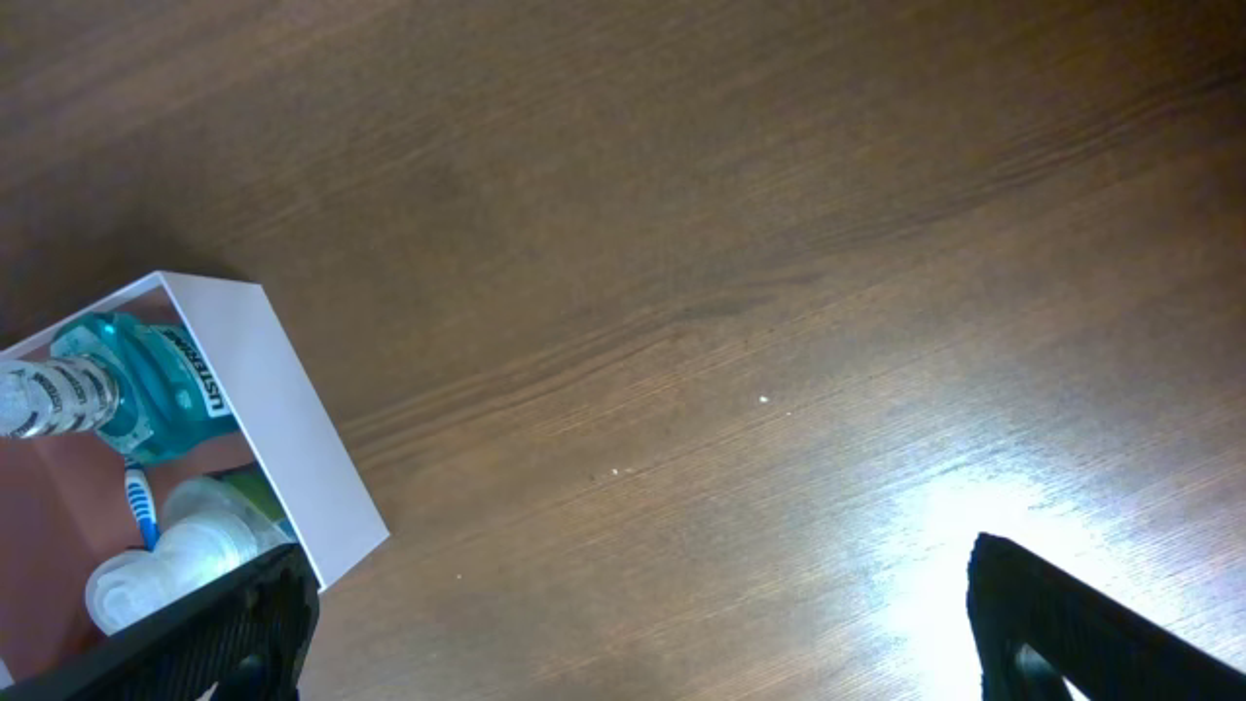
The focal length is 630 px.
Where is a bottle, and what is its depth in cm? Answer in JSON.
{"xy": [123, 386], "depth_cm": 28.4}
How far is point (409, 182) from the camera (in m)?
0.418
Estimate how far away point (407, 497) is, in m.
0.424
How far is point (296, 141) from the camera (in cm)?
41.9
